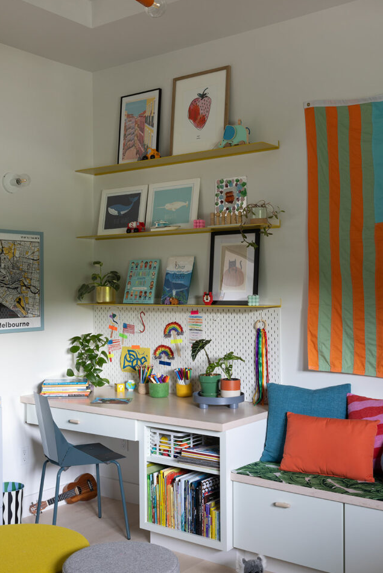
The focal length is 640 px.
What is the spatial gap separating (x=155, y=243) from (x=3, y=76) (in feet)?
4.43

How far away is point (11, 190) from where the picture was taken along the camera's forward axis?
12.5ft

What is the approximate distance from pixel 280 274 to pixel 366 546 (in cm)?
144

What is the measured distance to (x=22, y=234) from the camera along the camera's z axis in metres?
3.89

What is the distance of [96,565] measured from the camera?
2030 mm

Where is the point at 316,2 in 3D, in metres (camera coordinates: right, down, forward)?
(0.63, -1.44, 3.21)

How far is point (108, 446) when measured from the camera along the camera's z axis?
4.23 meters

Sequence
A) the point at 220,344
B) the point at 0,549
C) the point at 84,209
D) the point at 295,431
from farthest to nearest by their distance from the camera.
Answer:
the point at 84,209 → the point at 220,344 → the point at 295,431 → the point at 0,549

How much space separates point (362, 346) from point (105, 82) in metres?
2.49

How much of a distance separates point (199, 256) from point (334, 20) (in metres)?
1.48

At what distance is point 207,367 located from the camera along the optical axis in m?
3.63

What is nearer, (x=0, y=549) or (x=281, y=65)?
(x=0, y=549)

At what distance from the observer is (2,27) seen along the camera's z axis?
3547mm

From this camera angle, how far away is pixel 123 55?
4032 mm

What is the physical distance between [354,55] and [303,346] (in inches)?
59.7

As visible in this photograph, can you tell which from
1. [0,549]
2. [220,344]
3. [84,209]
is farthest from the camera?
[84,209]

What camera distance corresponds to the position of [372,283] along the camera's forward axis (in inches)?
122

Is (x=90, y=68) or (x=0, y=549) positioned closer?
(x=0, y=549)

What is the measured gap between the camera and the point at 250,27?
11.6 ft

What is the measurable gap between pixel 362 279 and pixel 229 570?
1546 millimetres

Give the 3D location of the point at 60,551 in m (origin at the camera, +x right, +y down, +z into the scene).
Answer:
(-0.46, 0.93, 2.23)

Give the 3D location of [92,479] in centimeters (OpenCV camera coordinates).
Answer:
(-65, 127, 417)

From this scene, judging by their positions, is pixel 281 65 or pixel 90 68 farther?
pixel 90 68
